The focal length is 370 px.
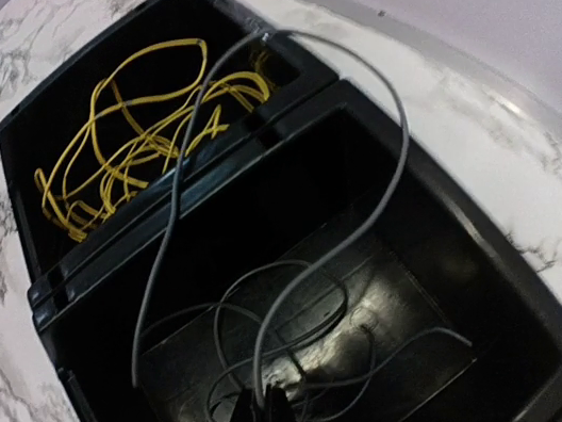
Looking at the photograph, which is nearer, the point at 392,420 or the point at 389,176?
the point at 389,176

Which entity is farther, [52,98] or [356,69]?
[356,69]

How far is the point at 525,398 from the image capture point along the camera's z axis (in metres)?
0.08

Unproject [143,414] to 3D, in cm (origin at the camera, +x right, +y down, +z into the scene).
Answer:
(-6.6, 9.8, 15.1)

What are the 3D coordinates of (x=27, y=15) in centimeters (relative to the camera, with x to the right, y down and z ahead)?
(-35.9, -28.5, 38.7)

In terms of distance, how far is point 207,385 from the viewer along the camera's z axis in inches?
6.35

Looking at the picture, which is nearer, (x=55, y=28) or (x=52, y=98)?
(x=52, y=98)

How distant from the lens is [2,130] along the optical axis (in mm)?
158

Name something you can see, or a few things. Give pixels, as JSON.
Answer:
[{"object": "black cable", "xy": [258, 363]}]

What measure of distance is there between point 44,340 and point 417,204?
0.14 meters

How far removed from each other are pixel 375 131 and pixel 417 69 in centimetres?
13.2

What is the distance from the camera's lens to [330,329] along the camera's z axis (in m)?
0.16

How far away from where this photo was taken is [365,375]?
0.487 feet

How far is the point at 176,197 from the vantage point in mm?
113

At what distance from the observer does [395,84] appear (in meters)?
0.21

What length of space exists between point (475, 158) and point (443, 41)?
101 millimetres

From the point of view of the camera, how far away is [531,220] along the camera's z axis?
6.33 inches

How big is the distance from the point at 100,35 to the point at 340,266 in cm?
17.0
